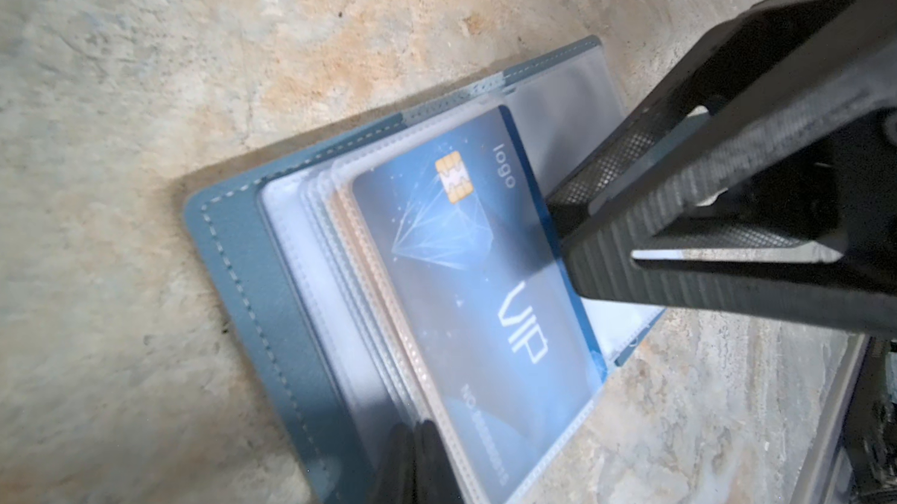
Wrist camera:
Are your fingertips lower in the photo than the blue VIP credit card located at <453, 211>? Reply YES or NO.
YES
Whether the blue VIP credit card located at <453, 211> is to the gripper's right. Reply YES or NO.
YES
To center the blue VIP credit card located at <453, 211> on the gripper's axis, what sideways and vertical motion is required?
right: 1.2 cm; up: 4.1 cm
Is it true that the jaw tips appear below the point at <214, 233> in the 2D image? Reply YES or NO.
YES
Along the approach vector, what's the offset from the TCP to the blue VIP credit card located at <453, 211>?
roughly 3.0 cm
